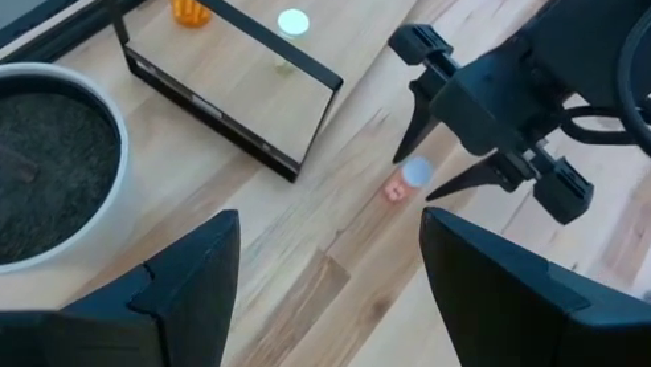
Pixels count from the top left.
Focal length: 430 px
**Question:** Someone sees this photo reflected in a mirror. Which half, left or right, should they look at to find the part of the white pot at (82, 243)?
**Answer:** right

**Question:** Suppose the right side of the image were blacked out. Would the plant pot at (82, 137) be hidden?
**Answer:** no

